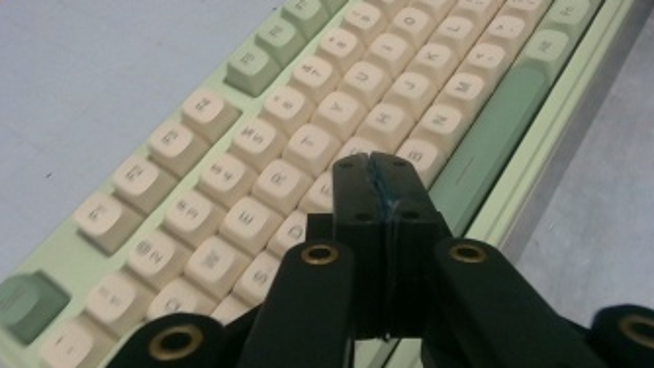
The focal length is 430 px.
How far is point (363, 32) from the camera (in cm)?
18.4
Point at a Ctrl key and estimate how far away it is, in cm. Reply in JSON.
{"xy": [28, 300], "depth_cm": 13.9}
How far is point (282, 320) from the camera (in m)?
0.063
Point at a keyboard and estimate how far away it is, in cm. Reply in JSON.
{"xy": [427, 73], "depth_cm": 17.4}
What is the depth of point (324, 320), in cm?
6.3
